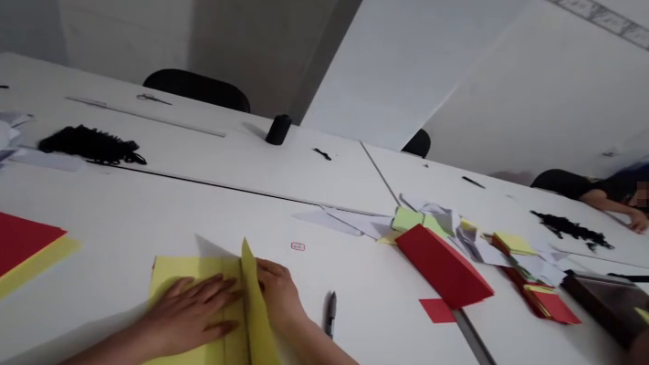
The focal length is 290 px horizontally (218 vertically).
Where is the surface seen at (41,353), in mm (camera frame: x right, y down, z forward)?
(-265, 210, 206)

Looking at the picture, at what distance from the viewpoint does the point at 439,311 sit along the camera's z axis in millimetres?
508

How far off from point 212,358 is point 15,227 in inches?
14.14

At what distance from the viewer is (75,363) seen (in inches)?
8.09

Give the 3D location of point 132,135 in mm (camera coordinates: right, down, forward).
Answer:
(-437, -141, 634)

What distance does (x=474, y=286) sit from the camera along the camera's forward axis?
56.1cm

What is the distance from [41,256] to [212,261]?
0.217 m

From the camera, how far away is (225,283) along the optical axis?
14.70 inches

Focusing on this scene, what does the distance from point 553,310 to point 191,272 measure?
761 mm

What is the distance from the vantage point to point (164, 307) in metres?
0.300

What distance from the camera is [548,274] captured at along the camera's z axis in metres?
0.733

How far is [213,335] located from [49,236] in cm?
29.7

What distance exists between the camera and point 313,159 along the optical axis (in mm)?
916

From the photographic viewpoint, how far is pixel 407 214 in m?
0.793

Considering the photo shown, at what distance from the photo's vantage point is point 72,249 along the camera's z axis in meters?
0.335

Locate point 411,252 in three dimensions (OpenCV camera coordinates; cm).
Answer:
(18.4, 20.0, 62.3)
